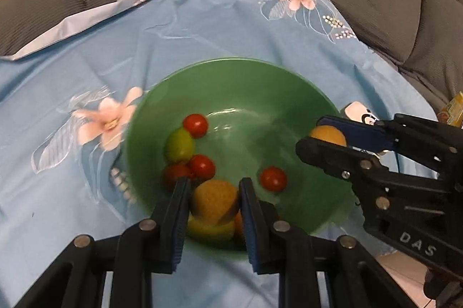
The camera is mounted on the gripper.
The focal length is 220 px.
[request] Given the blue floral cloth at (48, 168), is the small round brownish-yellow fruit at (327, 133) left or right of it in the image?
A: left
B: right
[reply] B
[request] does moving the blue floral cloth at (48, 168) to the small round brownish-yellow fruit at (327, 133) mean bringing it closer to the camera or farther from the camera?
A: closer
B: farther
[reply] A
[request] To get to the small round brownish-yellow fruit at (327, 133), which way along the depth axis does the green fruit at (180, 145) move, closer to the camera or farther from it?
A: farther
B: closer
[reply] B
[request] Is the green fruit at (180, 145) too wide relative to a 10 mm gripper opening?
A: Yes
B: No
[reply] A
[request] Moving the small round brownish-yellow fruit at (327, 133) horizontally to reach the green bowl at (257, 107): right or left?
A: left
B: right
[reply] A
